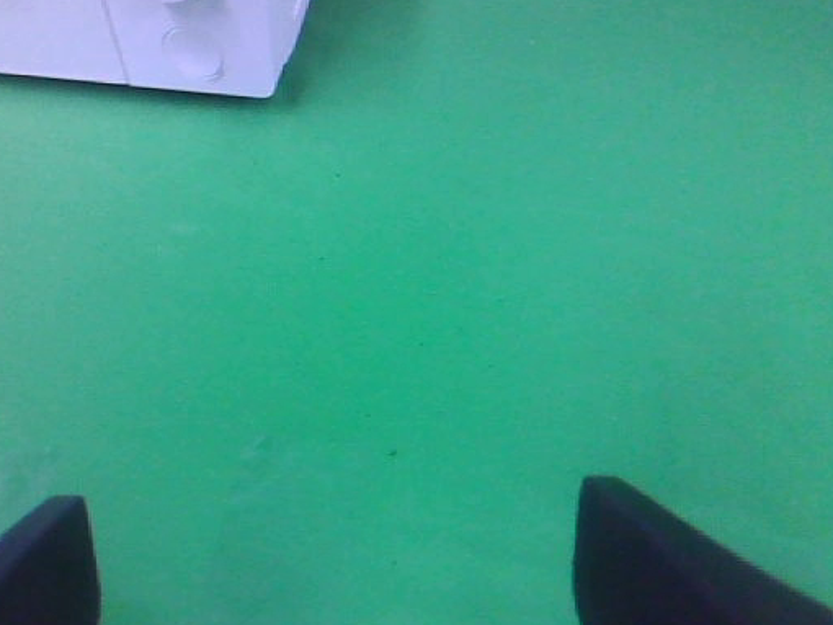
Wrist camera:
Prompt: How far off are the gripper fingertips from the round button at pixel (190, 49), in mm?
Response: About 399 millimeters straight-line.

